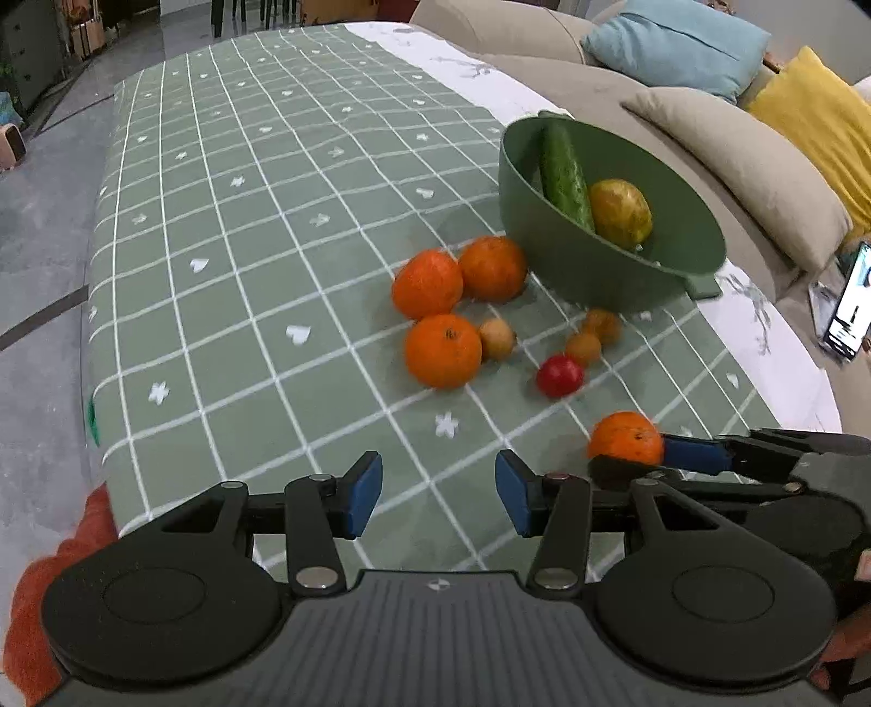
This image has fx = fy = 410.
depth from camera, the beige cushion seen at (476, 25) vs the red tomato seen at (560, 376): farther
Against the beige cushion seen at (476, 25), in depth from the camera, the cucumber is closer.
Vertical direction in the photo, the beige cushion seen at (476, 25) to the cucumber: down.
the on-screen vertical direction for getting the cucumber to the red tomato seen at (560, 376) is down
